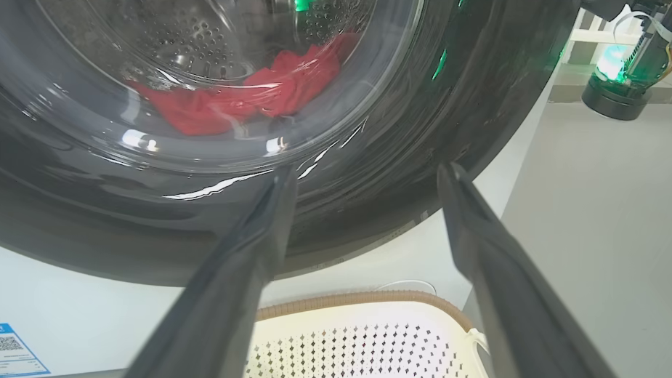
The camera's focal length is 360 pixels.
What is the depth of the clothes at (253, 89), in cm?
32.7
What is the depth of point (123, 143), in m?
0.291
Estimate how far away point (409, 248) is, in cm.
39.8
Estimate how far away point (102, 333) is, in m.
0.363
